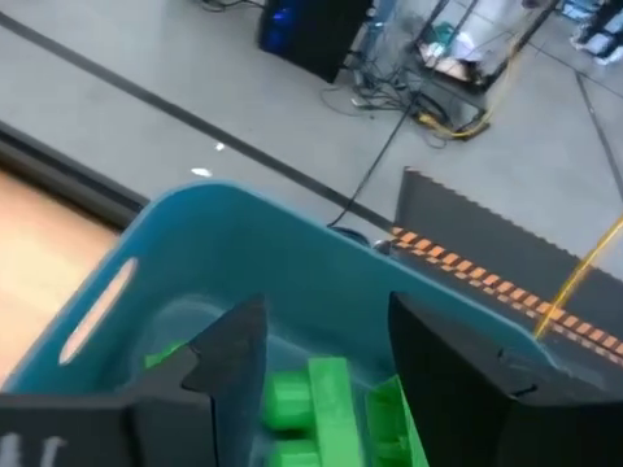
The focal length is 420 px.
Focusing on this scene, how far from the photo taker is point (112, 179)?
23.5 cm

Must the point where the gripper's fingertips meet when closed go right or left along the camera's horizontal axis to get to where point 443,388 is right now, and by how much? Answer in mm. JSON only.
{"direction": "right", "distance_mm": 20}

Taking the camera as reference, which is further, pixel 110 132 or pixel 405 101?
pixel 405 101

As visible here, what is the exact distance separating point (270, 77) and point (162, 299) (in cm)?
193.1

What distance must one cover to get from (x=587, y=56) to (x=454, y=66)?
226.7cm

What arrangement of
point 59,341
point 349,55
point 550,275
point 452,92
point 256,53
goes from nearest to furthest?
1. point 59,341
2. point 550,275
3. point 256,53
4. point 349,55
5. point 452,92

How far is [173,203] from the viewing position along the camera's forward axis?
173 mm

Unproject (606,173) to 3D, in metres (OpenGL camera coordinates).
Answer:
(1.917, 0.393, -2.820)

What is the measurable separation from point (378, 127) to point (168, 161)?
1.08 metres

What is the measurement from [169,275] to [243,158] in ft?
4.61

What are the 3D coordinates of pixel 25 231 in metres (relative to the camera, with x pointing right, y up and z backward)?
(-0.154, 0.001, -0.216)

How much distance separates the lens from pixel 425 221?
69.00 inches

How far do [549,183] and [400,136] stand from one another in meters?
0.97

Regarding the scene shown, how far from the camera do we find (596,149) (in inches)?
117.95

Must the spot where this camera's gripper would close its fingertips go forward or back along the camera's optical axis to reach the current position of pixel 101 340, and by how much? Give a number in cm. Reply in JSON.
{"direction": "forward", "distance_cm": 5.7}

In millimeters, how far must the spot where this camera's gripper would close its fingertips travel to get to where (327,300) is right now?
110

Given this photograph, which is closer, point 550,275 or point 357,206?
point 357,206

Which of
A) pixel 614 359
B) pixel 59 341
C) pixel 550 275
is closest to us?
pixel 59 341

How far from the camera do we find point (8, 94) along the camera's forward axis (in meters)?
1.31

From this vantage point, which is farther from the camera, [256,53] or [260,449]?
[256,53]

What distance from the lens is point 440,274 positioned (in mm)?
1581

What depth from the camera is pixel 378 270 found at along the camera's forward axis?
0.663 ft

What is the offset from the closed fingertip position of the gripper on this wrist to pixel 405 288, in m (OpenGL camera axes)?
(0.040, -0.007, -0.093)

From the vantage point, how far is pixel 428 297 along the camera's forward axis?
0.20 m

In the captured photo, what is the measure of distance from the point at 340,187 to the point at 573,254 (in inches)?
47.71

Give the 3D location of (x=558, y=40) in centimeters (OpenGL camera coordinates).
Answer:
(220.8, 172.7, -385.8)

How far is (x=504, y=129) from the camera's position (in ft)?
8.61
